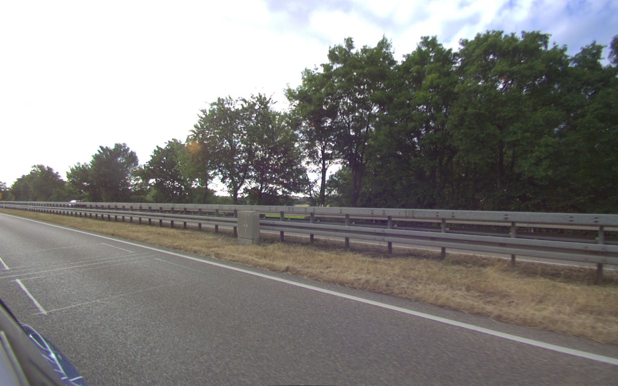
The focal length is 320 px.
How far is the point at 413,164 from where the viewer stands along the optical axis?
20248 millimetres

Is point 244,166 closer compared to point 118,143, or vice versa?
point 244,166

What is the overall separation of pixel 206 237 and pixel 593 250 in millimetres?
11333

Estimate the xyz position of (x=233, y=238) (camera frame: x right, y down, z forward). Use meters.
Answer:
(-2.76, 1.76, 12.52)

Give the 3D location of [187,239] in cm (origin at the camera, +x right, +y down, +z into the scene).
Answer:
(-436, 172, 1202)

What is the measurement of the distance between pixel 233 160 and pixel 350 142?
12789 millimetres

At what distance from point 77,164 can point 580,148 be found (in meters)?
73.2

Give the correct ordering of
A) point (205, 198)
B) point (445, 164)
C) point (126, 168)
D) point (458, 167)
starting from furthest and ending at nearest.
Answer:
point (126, 168) → point (205, 198) → point (458, 167) → point (445, 164)

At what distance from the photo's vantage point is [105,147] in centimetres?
5554

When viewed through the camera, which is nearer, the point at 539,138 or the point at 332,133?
the point at 539,138

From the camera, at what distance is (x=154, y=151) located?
45.5 metres

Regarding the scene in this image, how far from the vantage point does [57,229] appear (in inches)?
630

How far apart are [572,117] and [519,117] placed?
2.06 metres

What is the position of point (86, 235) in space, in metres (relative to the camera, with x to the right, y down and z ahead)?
(-8.83, 1.73, 13.00)

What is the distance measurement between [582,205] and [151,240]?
61.6ft

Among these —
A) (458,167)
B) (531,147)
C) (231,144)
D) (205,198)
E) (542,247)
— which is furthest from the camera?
(205,198)

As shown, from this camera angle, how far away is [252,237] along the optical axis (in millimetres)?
10353

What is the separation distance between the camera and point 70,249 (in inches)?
377

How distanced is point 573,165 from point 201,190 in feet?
109

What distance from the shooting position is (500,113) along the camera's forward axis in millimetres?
15139

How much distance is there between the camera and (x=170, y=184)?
43.8 metres

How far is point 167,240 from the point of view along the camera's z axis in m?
11.1

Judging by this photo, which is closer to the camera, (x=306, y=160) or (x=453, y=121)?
(x=453, y=121)
